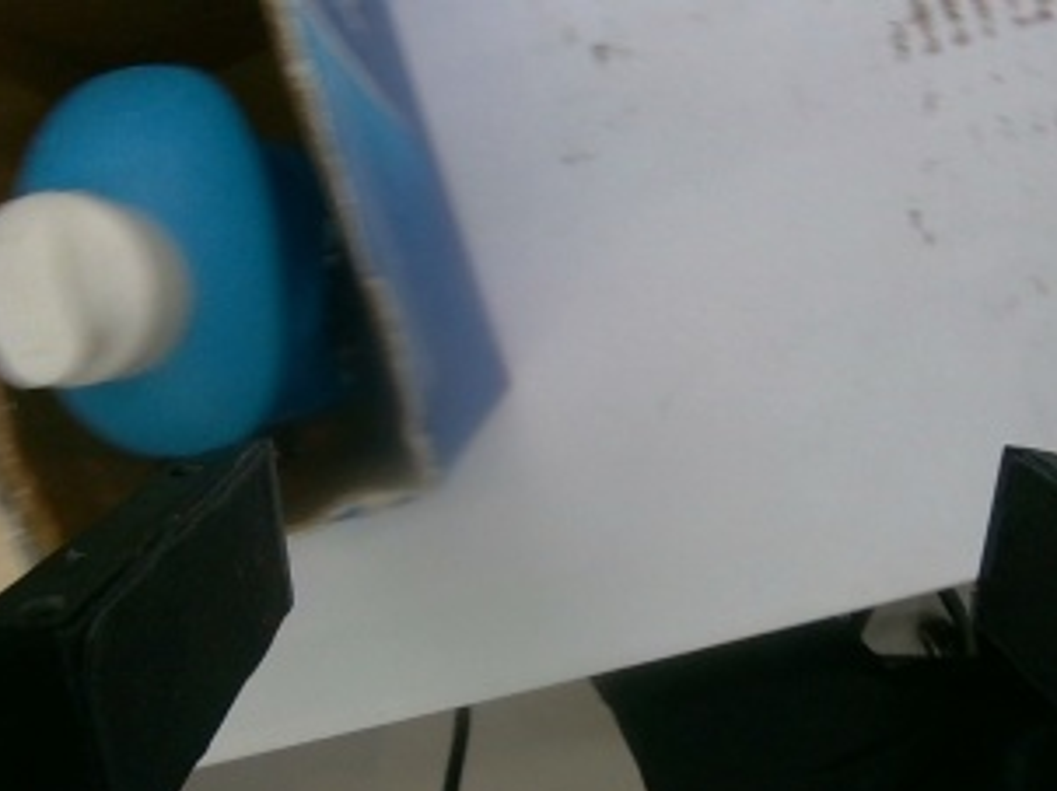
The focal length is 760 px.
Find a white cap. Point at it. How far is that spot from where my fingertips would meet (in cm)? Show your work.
Where the fingertips would meet: pixel (618, 471), depth ≈ 11.4 cm
White cap: pixel (71, 271), depth ≈ 12.1 cm
Ahead = object depth − fingertip depth = 12.1 − 11.4 = 0.7 cm
Right of the fingertips ≈ -8.7 cm
Down from the fingertips ≈ -3.2 cm
Distance = √(ahead² + right² + down²) = √(0.7² + (-8.7)² + (-3.2)²) = 9.3 cm
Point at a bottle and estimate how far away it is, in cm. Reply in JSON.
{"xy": [141, 278], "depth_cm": 13.0}
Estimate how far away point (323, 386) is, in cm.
18.7
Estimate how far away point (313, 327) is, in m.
0.17
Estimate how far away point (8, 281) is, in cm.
11.9
